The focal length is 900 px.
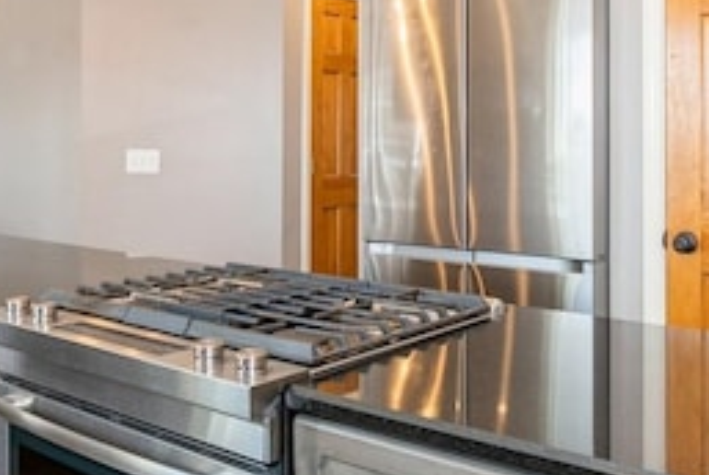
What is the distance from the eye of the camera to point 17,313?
5.89 ft

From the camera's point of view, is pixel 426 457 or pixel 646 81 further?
pixel 646 81

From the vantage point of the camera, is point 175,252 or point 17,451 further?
point 175,252

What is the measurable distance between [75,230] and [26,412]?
3.18 metres

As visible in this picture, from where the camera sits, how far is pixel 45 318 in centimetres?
174

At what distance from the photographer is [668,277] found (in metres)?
2.85

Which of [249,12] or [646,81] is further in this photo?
[249,12]

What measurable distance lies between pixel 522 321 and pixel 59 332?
899 millimetres

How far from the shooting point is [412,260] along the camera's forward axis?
3.35 meters

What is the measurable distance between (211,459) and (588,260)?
1.78 metres

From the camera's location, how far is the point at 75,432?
1.69 meters

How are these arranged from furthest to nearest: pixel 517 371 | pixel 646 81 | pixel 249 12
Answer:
pixel 249 12 → pixel 646 81 → pixel 517 371

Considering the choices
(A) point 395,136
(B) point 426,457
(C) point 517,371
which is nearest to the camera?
(B) point 426,457

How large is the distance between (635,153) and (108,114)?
2971 millimetres

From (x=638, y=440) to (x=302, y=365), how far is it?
517 mm

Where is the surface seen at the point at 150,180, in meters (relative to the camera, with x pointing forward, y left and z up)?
(4.89, 1.11, 0.32)

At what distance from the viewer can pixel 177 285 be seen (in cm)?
204

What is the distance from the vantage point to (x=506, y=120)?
304cm

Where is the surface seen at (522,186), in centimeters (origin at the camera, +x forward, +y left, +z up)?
(303, -57, 18)

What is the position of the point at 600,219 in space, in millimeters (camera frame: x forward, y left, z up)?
(2926, -798, 66)

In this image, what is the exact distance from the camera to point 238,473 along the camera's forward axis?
56.7 inches

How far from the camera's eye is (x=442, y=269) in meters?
3.25

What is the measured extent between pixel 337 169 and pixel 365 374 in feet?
12.7
